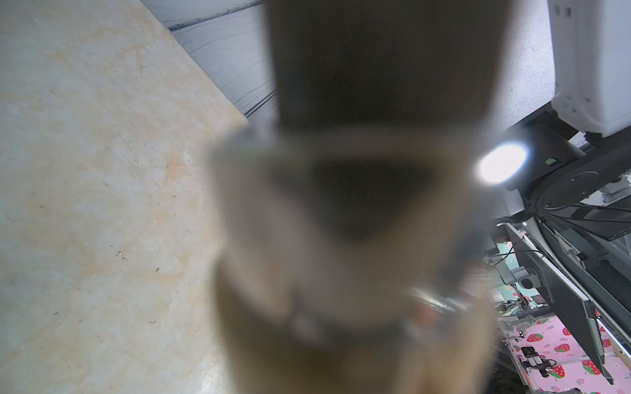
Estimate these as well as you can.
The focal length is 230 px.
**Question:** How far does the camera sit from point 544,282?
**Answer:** Around 531 mm.

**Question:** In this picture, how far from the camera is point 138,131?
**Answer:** Around 319 mm.

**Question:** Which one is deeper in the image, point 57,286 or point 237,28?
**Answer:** Point 237,28 is farther.

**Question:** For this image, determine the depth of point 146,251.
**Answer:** It's roughly 253 mm from the lens.

